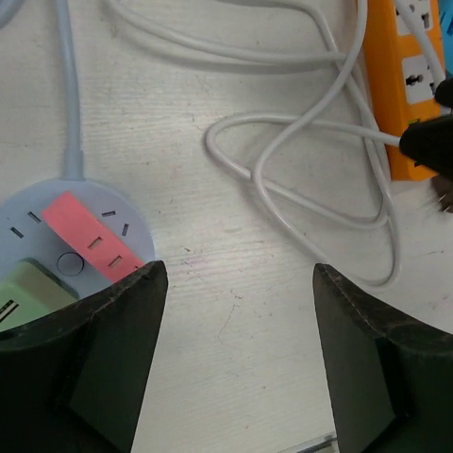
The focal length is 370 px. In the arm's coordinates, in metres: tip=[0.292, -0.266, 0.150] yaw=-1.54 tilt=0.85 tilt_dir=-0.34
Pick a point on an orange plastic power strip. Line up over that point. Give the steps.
Orange plastic power strip: pixel (392, 47)
Spot straight below the gripper: (176, 233)
Offset right in the image ≈ 0.152 m
Offset up in the image ≈ 0.136 m
Image right, in the arm's axes = (cos(yaw), sin(yaw)) = (cos(-1.54), sin(-1.54)) = (0.031, -1.000)
Image up, in the arm's axes = (-sin(yaw), cos(yaw)) = (1.000, 0.031)
Move = offset right × image right + offset up × image up = 0.152 × (0.031, -1.000) + 0.136 × (1.000, 0.031) = (0.141, -0.148) m
Goal = tip + move = (0.292, -0.266) + (0.141, -0.148) = (0.433, -0.414) m
Distance to move = √(0.141² + (-0.148)²) = 0.204 m
Already lined up (within 0.02 m)? 0.204 ≥ 0.02, so no
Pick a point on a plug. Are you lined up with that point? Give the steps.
Plug: pixel (66, 216)
Spot straight below the gripper: (176, 233)
Offset right in the image ≈ -0.065 m
Offset up in the image ≈ 0.020 m
Image right, in the arm's axes = (cos(yaw), sin(yaw)) = (cos(-1.54), sin(-1.54)) = (0.031, -1.000)
Image up, in the arm's axes = (-sin(yaw), cos(yaw)) = (1.000, 0.031)
Move = offset right × image right + offset up × image up = -0.065 × (0.031, -1.000) + 0.020 × (1.000, 0.031) = (0.018, 0.066) m
Goal = tip + move = (0.292, -0.266) + (0.018, 0.066) = (0.310, -0.200) m
Distance to move = √(0.018² + 0.066²) = 0.068 m
Lined up (within 0.02 m)? 0.068 ≥ 0.02, so no
